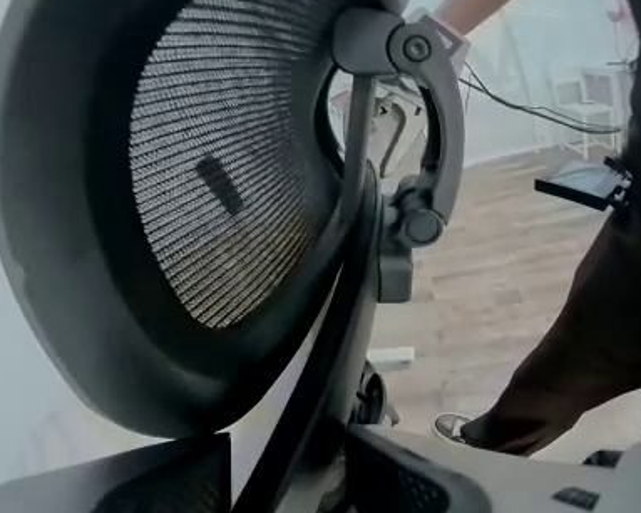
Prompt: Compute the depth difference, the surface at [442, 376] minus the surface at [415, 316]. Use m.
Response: -0.382 metres

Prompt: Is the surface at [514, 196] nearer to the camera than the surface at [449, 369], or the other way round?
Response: the surface at [449, 369]

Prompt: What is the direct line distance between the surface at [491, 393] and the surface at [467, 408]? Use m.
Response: 0.113 metres

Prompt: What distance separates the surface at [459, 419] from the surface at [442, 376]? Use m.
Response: 0.218 metres

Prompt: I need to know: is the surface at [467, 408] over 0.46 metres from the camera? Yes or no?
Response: yes

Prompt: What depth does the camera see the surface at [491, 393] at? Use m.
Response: 0.822 metres

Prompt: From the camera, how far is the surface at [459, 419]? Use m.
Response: 0.803 metres

